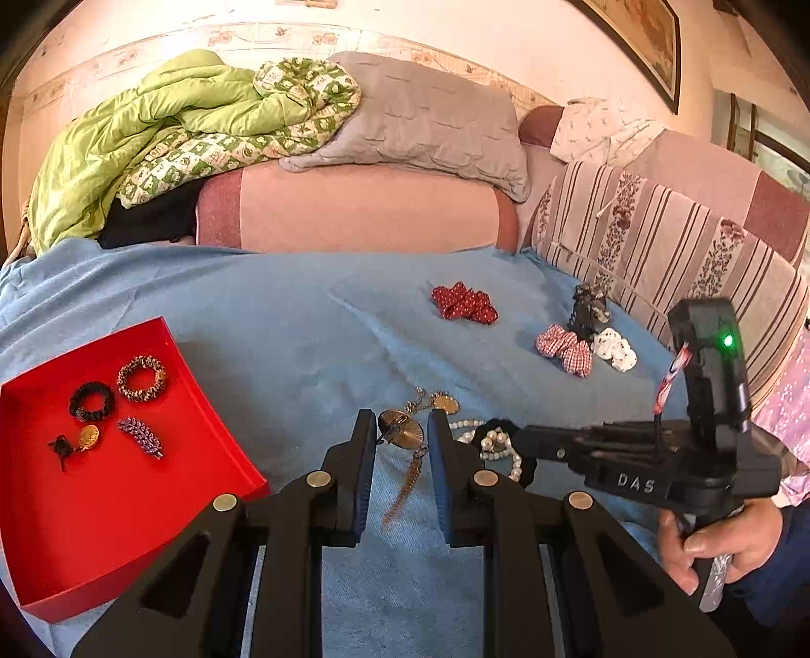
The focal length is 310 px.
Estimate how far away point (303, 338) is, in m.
0.343
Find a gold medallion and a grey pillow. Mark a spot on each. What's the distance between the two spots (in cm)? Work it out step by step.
Gold medallion: at (400, 430), depth ≈ 12.2 cm
Grey pillow: at (423, 117), depth ≈ 60.4 cm
Difference across the image ≈ 56.4 cm
Depth difference = 60.4 - 12.2 = 48.2 cm
Straight-line distance = sqrt(difference across the image^2 + depth difference^2) = sqrt(56.4^2 + 48.2^2) = 74.2 cm
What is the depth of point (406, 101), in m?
0.582
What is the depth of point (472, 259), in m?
0.682
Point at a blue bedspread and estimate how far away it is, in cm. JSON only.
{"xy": [288, 341], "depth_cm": 33.3}
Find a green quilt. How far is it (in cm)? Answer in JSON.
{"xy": [198, 117], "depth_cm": 41.0}
